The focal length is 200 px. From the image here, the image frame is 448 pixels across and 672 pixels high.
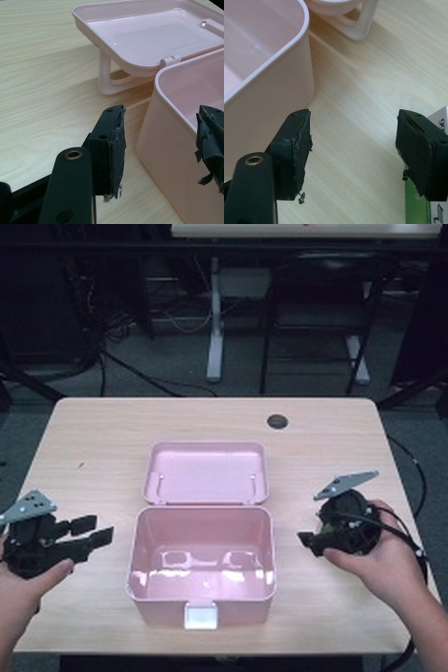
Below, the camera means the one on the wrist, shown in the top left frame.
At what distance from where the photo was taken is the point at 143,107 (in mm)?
311

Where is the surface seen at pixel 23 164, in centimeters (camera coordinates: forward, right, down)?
(24.6, -9.9, 6.0)

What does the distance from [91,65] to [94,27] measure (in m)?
0.09

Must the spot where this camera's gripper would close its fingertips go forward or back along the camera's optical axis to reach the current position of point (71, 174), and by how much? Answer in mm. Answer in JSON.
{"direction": "back", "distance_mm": 45}

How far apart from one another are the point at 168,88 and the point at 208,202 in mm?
112

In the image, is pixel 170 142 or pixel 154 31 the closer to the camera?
pixel 170 142

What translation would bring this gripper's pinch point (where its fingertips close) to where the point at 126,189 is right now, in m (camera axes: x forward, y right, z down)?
(0.125, -0.011, 0.084)

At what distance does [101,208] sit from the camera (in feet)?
0.73

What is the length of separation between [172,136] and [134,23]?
7.78 inches

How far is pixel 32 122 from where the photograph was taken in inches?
11.05

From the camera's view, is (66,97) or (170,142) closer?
(170,142)

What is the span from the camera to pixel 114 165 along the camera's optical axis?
0.261 ft

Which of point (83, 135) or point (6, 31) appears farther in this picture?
point (6, 31)

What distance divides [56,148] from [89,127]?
4.9 centimetres

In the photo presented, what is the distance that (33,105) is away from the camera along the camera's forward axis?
0.30 metres

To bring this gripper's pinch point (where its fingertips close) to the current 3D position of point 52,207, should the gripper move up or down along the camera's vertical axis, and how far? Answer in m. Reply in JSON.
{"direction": "down", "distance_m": 0.018}

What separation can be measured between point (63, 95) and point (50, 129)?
0.194ft

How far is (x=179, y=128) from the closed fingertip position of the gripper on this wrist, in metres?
0.05

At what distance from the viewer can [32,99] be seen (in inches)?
11.92

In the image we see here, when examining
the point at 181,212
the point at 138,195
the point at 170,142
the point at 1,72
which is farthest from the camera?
the point at 1,72

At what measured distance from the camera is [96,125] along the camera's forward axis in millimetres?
88

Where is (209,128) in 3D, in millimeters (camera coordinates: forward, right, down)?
(88, 45, 8)

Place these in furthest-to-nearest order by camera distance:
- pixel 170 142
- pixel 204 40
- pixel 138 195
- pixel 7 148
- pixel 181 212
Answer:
pixel 204 40, pixel 7 148, pixel 138 195, pixel 181 212, pixel 170 142

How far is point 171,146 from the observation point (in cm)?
17.9

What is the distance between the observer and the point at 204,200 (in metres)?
0.16

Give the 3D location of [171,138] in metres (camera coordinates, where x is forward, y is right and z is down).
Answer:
(0.174, 0.053, 0.024)

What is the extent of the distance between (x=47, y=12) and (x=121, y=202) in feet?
1.32
